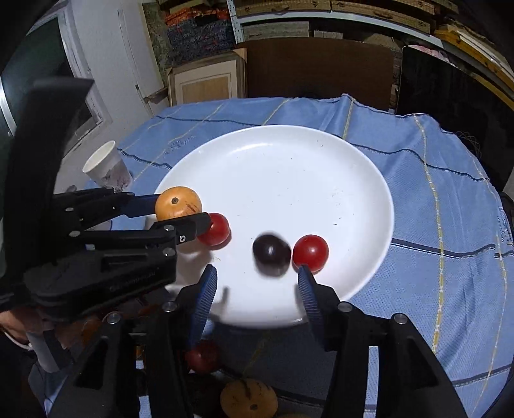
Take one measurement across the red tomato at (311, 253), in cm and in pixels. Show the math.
True size ≈ 2.9 cm
Endpoints: (293, 246), (327, 259)
Size in pixels = √((327 − 293)² + (259 − 246)²) = 36 px
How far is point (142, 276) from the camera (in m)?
0.08
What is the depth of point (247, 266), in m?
0.17
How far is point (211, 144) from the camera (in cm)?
25.9
